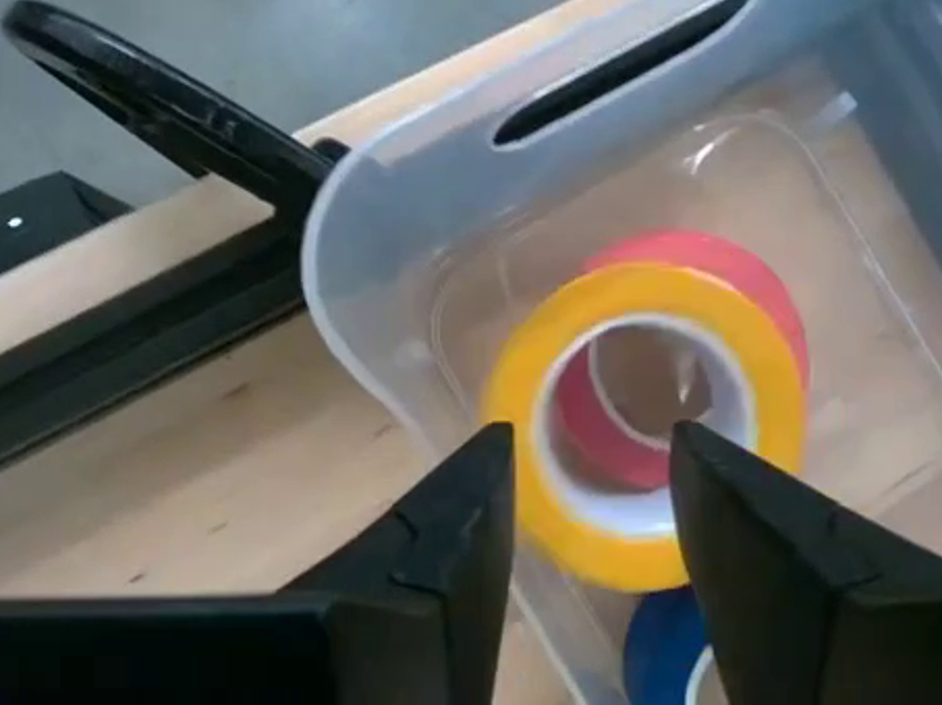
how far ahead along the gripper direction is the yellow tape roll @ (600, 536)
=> For the fingertips to be even with the yellow tape roll @ (600, 536), the arm must advance 9 mm.
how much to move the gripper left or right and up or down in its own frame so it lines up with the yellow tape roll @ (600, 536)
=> Aligning the claw with the yellow tape roll @ (600, 536) in the gripper's own frame takes 1 mm to the right and 24 mm down.
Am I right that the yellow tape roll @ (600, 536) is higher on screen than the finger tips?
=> No.
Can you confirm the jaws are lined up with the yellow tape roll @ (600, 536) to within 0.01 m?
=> no
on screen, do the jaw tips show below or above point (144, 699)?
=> The jaw tips appear above point (144, 699) in the photo.
